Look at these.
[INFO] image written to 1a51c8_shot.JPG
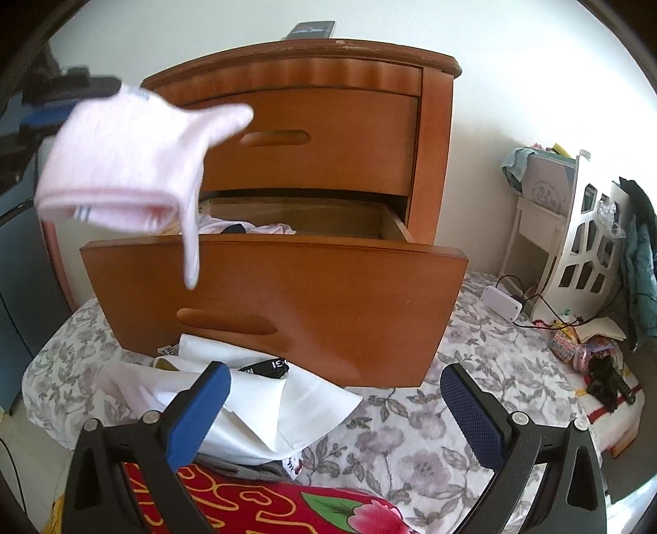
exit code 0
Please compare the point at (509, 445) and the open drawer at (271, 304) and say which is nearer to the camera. The nearer one is the point at (509, 445).
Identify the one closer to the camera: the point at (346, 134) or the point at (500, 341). I'd say the point at (346, 134).
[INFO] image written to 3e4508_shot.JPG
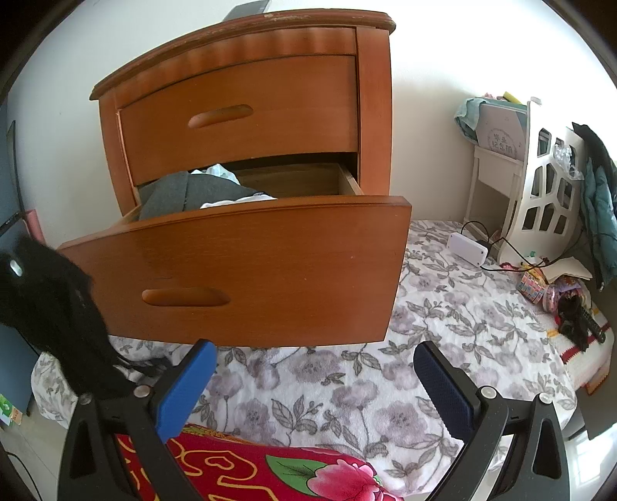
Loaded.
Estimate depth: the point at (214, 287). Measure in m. I'd estimate 0.184 m.
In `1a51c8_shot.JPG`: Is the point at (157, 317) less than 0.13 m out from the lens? no
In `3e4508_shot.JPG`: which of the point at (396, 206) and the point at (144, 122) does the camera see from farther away My answer is the point at (144, 122).
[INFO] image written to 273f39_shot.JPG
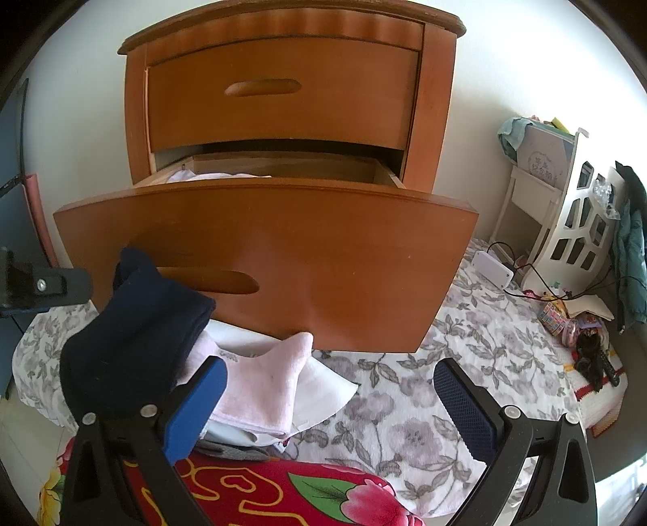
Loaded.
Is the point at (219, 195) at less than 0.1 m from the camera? no
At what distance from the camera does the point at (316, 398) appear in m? 0.199 m.
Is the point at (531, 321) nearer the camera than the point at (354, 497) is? no
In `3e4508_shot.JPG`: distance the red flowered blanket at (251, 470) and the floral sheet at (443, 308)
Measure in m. They're about 0.425 m apart.
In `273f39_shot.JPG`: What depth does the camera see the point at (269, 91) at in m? Roughly 0.233 m from the viewpoint.
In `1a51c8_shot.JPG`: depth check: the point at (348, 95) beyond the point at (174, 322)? yes
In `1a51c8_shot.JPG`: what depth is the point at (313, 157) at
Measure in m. It's about 0.303 m away.
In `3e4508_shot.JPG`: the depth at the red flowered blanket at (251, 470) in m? Somewhere near 0.109 m.
